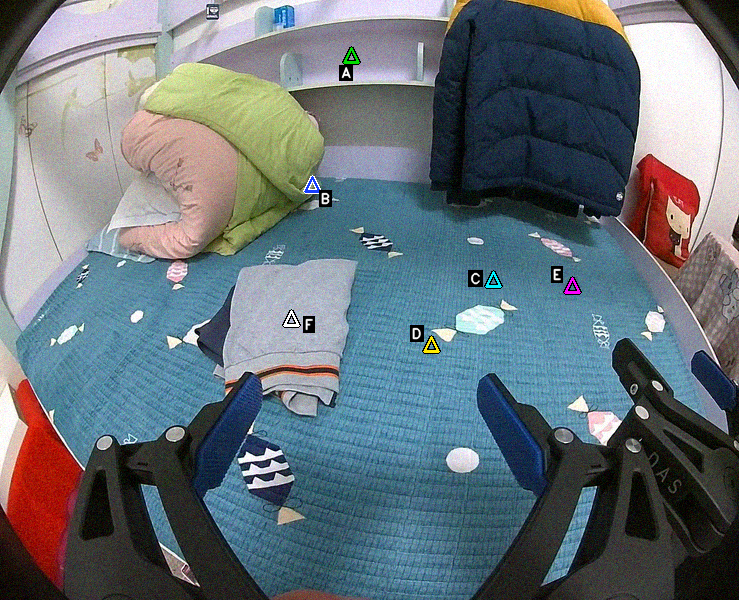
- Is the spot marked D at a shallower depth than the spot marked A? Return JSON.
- {"estimate": true}
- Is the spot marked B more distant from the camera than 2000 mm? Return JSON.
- {"estimate": false}
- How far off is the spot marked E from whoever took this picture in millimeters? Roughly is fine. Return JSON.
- {"estimate_mm": 546}
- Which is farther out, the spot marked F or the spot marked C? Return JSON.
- {"estimate": "spot marked C"}
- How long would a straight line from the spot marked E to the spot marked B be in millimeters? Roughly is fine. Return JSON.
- {"estimate_mm": 775}
